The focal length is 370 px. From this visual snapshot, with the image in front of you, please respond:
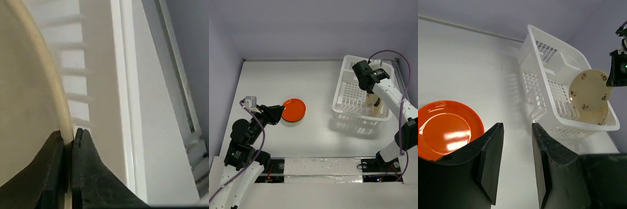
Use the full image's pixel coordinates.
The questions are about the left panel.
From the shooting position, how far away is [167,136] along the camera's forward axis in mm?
479

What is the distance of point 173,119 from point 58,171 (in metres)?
0.395

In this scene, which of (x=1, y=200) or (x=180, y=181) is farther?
(x=180, y=181)

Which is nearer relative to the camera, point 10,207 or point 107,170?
point 10,207

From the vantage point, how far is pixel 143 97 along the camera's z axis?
17.70 inches

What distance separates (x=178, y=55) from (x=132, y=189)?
0.276 metres

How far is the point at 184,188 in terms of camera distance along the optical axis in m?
0.503

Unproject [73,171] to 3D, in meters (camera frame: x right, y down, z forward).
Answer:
(-0.008, 0.018, 0.100)

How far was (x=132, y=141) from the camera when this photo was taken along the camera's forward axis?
26.0 cm

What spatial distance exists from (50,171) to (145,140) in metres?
0.365

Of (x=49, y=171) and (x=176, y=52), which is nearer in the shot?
(x=49, y=171)

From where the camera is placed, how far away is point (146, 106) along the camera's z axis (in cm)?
45.3

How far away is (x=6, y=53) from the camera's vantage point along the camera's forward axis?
16.8 centimetres

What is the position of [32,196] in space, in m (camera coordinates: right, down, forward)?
(-0.016, 0.021, 0.083)

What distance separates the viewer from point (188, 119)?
1.707ft

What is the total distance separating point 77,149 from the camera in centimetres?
12.0

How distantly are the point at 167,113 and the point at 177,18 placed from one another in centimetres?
12.3
